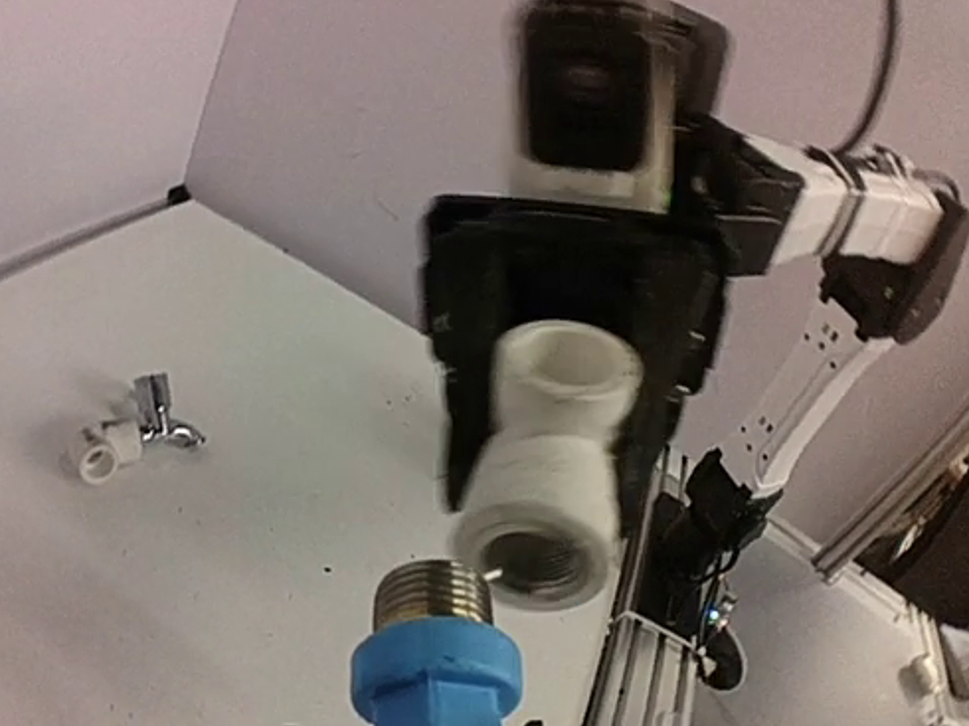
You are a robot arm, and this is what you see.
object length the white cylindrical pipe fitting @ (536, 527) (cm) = 7.1
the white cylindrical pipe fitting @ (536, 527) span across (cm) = 3.1
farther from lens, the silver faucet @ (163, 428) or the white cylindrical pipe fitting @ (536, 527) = silver faucet
